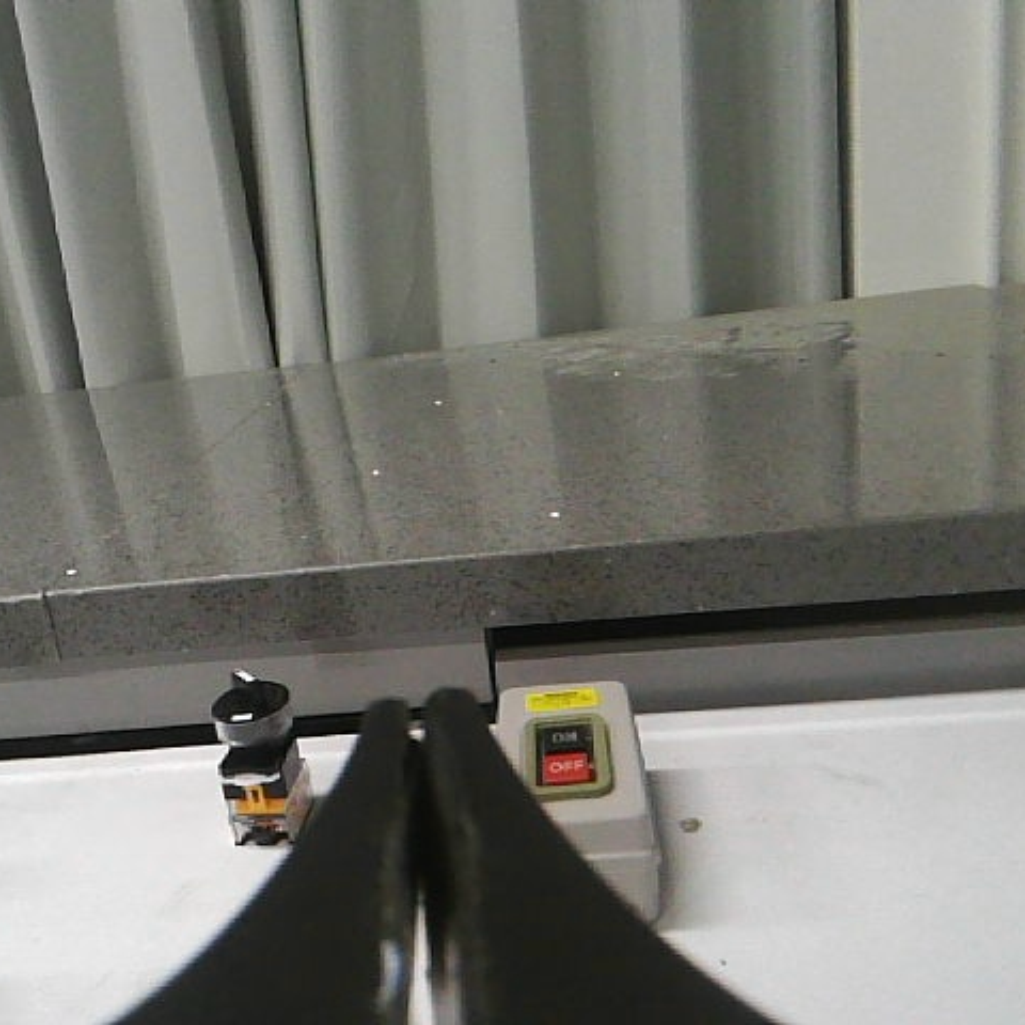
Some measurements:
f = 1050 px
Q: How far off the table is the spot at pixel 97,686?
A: 3.6 cm.
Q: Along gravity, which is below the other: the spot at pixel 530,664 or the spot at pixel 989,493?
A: The spot at pixel 530,664.
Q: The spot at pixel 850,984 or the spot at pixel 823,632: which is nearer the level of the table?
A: The spot at pixel 850,984.
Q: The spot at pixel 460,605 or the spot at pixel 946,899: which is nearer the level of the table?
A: The spot at pixel 946,899.
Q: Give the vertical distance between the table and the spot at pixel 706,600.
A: 6.1 cm.
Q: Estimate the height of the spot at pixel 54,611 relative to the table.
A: 8.5 cm.
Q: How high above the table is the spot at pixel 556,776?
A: 5.1 cm.
